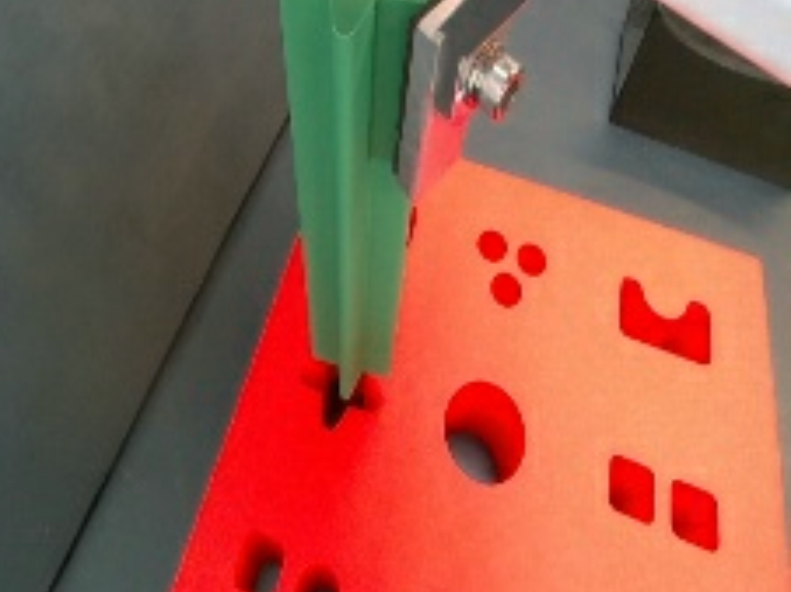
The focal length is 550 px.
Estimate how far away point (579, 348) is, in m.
0.257
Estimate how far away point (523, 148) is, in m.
0.376
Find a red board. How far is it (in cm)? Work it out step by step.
Location: (610, 369)
Opposite edges: (239, 413), (775, 413)
Size in the image = 775 - 239 = 536 px
Actual size ≈ 23.9 cm
Distance = focal length * actual size / size in the image = 550 * 23.9 / 536 = 24.5 cm
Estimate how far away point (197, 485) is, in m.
0.282
